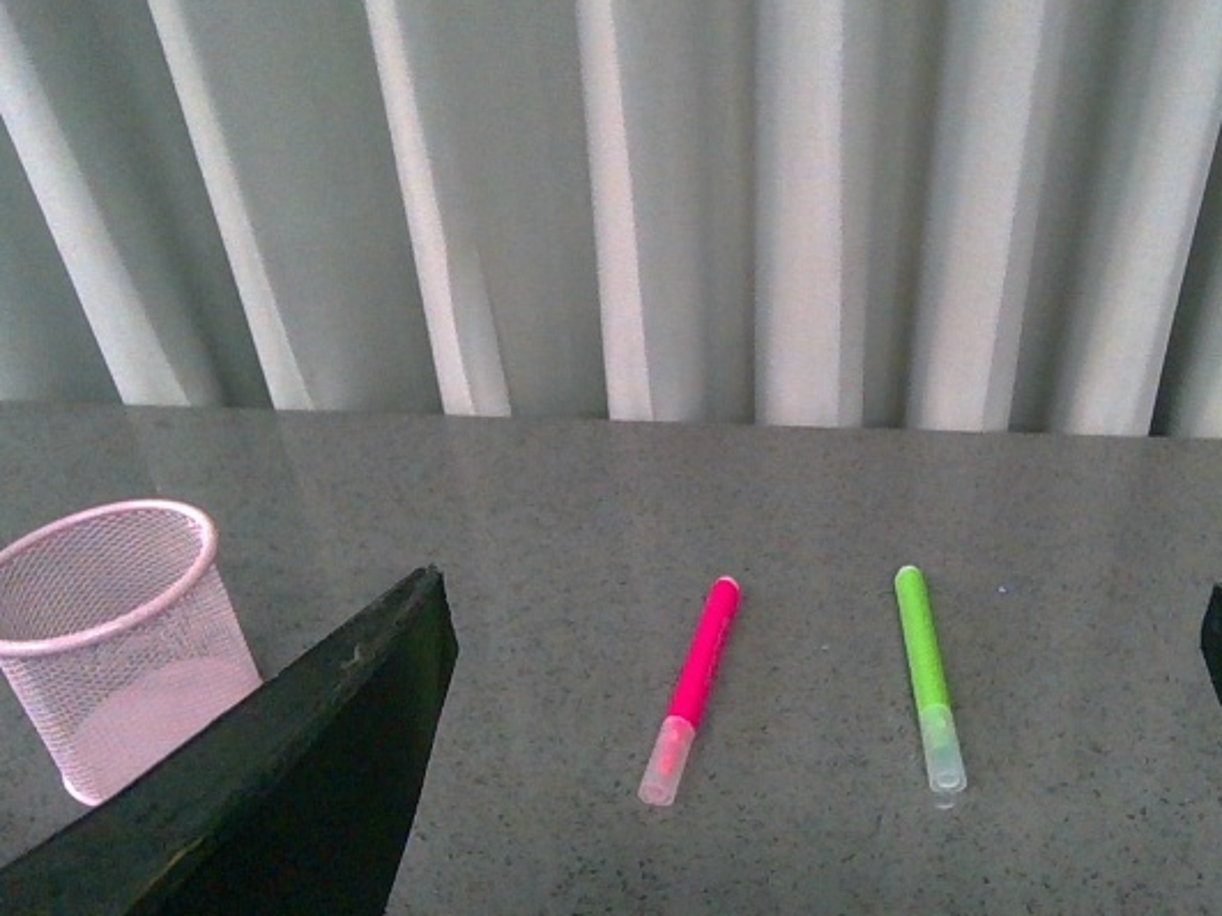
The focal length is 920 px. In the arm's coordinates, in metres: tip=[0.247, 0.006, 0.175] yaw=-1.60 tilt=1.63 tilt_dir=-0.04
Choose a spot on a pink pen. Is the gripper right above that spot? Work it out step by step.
Pink pen: at (696, 689)
Where the gripper would land: below the picture
Error right in the picture ≈ -0.034 m
Error up in the picture ≈ 0.239 m
Picture right, in the arm's axes = (cos(yaw), sin(yaw)) = (cos(-1.60), sin(-1.60)) = (-0.029, -1.000)
Picture up, in the arm's axes = (-sin(yaw), cos(yaw)) = (1.000, -0.029)
Move = error right * picture right + error up * picture up = -0.034 * (-0.029, -1.000) + 0.239 * (1.000, -0.029) = (0.240, 0.027) m
Target = tip + move = (0.247, 0.006) + (0.240, 0.027) = (0.487, 0.033) m
Distance to move = sqrt(0.240^2 + 0.027^2) = 0.242 m
Lined up (within 0.02 m)? 0.242 >= 0.02, so no
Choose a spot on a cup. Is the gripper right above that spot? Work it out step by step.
Cup: at (113, 640)
Where the gripper would land: below the picture
Error right in the picture ≈ -0.239 m
Error up in the picture ≈ 0.174 m
Picture right, in the arm's axes = (cos(yaw), sin(yaw)) = (cos(-1.60), sin(-1.60)) = (-0.029, -1.000)
Picture up, in the arm's axes = (-sin(yaw), cos(yaw)) = (1.000, -0.029)
Move = error right * picture right + error up * picture up = -0.239 * (-0.029, -1.000) + 0.174 * (1.000, -0.029) = (0.181, 0.234) m
Target = tip + move = (0.247, 0.006) + (0.181, 0.234) = (0.428, 0.240) m
Distance to move = sqrt(0.181^2 + 0.234^2) = 0.296 m
Lined up (within 0.02 m)? 0.296 >= 0.02, so no
